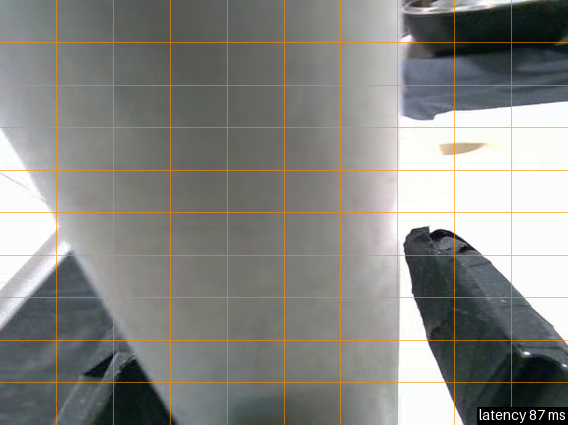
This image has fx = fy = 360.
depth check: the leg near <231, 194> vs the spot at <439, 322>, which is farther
The spot at <439, 322> is more distant.
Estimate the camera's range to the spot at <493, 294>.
Its depth is about 6.3 centimeters.
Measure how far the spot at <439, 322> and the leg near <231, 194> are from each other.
Straight line: 5.7 centimeters.
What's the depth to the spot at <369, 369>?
It's 6.3 centimeters away.
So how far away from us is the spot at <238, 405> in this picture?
It's roughly 5.8 centimeters from the lens.
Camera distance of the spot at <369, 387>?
Maybe 6.6 centimeters.
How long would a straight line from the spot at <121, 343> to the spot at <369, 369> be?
About 4.5 centimeters apart.
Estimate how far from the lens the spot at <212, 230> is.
5.0 centimeters or so.
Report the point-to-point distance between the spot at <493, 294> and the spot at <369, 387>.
My estimate is 2.8 centimeters.
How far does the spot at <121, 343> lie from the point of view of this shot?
Approximately 6.3 centimeters.
